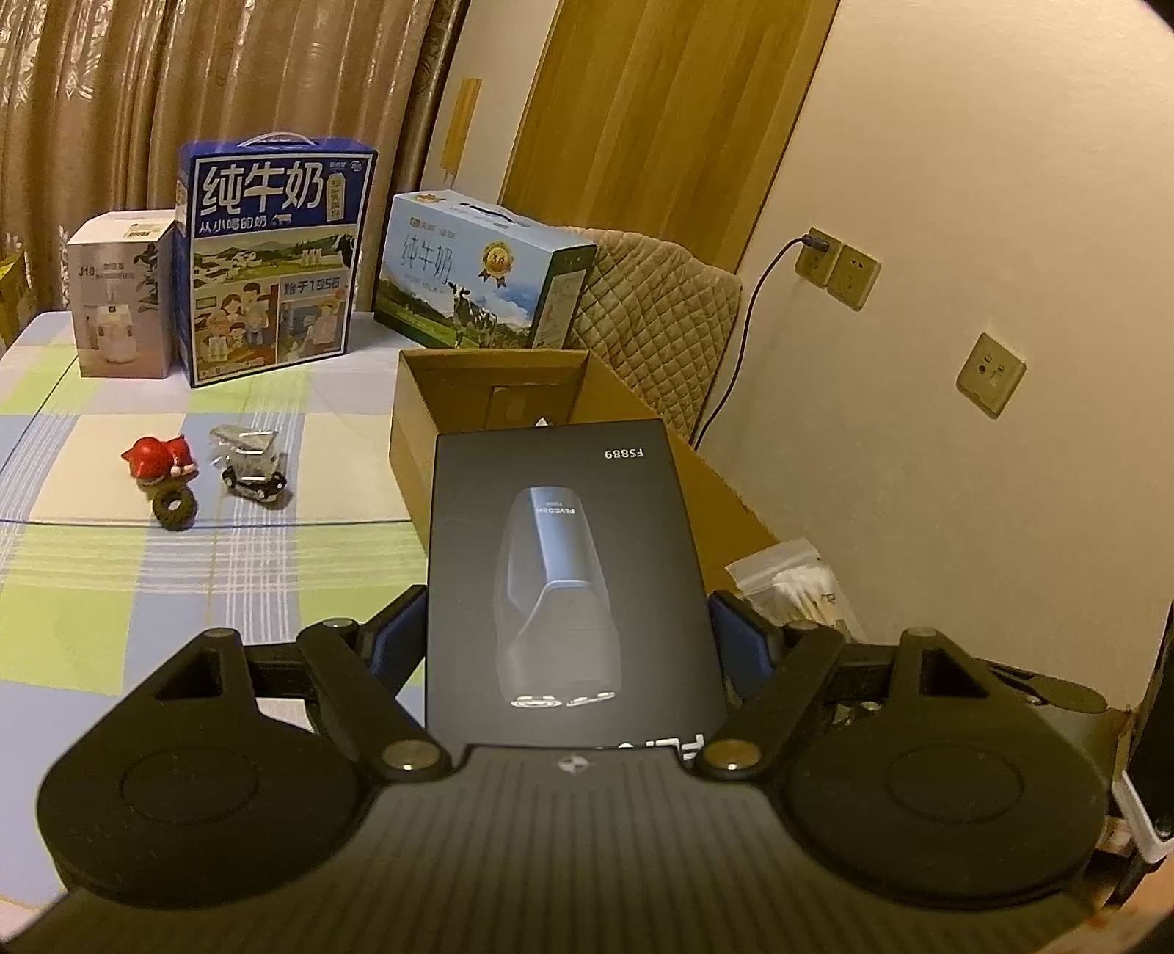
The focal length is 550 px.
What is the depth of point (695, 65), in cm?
70.6
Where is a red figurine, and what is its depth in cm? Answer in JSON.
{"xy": [152, 459], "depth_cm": 39.1}
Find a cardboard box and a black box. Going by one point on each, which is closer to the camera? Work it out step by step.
Cardboard box: at (470, 273), depth: about 67.1 cm
Black box: at (569, 617), depth: about 12.8 cm
Compare the depths: 12.8 < 67.1
Answer: black box
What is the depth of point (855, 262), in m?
0.766
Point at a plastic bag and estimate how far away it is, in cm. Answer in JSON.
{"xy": [784, 581], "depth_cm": 24.0}
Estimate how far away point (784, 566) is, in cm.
24.4
